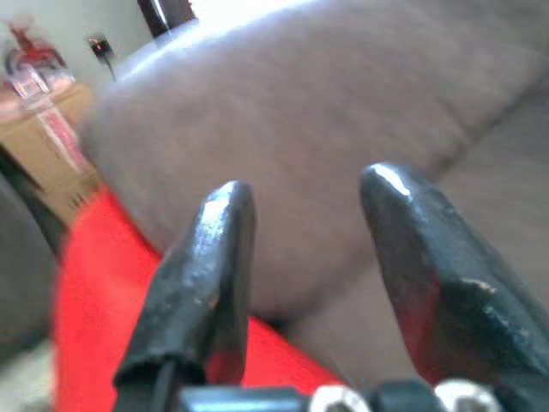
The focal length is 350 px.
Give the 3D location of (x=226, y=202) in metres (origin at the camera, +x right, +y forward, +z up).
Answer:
(-0.010, 0.077, 0.000)

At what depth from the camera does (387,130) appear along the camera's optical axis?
281mm

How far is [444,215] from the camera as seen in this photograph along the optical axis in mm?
67

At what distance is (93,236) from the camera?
0.328 meters

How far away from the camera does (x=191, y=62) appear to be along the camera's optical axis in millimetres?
293

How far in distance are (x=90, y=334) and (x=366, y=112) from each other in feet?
0.913

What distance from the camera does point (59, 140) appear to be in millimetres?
862

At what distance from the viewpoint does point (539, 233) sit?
0.808 ft

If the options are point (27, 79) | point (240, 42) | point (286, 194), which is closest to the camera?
point (286, 194)

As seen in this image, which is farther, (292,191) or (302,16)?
(302,16)

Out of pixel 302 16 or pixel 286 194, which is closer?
pixel 286 194

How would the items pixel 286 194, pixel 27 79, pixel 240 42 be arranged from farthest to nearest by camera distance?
pixel 27 79 → pixel 240 42 → pixel 286 194

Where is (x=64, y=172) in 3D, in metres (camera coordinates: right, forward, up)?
(-0.533, 0.892, 0.069)

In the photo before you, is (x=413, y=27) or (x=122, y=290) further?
(x=413, y=27)

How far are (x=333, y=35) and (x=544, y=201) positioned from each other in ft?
0.715

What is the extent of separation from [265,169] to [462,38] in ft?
0.884

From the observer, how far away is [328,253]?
0.838 ft

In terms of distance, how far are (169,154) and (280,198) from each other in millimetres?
87

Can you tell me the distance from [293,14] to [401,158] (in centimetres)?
17.4

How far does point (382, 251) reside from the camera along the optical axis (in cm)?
8.7

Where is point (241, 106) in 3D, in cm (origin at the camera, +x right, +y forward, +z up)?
(-2.3, 26.0, 7.0)

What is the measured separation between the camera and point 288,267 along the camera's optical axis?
0.248 meters

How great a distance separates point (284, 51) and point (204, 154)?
11.9 cm
